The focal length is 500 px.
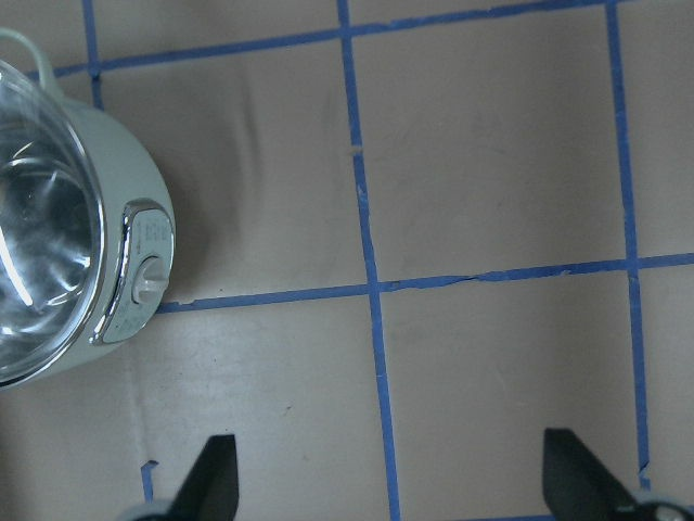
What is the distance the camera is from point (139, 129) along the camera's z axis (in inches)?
18.69

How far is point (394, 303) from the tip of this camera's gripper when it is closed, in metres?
0.312

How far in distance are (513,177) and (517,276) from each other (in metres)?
0.090

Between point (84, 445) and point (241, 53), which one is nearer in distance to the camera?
point (241, 53)

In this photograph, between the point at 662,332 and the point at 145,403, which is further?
the point at 145,403

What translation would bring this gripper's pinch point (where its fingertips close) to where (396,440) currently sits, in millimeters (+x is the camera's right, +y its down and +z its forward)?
(30, 115, 321)

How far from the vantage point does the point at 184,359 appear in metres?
0.489

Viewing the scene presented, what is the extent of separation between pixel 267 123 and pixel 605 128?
12.01 inches

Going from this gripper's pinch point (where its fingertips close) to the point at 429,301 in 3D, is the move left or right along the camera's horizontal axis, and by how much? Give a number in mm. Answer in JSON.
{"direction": "right", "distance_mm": 60}

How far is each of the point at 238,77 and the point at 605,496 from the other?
447 millimetres

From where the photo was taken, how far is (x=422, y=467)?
1.576 feet

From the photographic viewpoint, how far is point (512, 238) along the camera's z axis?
45.8 centimetres

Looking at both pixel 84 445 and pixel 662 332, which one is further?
pixel 84 445

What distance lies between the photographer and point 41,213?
445 millimetres

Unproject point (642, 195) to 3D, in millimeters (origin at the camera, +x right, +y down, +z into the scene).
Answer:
(258, -55, 447)

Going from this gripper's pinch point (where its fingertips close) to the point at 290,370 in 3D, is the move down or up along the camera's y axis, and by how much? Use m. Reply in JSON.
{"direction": "down", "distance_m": 0.049}

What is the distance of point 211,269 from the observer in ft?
1.576

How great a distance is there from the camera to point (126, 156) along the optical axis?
39.9 cm

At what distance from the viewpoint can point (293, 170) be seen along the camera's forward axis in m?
0.468

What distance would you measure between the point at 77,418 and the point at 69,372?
4.7 centimetres

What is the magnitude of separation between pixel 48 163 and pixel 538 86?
43.4 cm

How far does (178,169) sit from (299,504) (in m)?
0.345

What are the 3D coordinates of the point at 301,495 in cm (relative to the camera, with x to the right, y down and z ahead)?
(-5.1, 23.3, 49.1)

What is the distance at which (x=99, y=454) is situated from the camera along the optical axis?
0.502 m

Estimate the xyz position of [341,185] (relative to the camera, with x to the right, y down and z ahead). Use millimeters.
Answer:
(-12, -67, 466)
